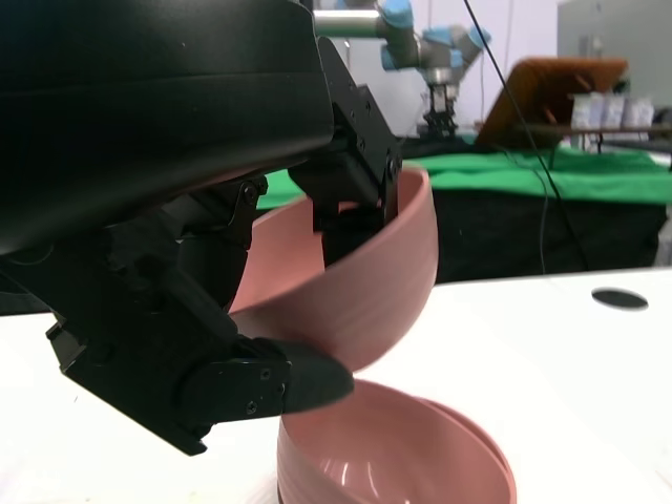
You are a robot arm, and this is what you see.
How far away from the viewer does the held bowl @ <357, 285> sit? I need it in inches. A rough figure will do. 5 in.
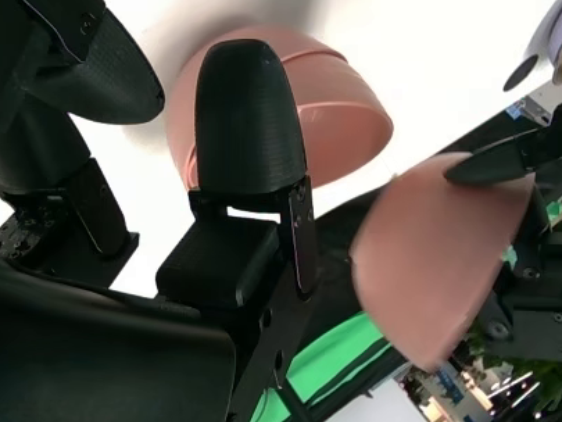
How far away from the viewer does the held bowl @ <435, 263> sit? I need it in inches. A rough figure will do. 11 in.
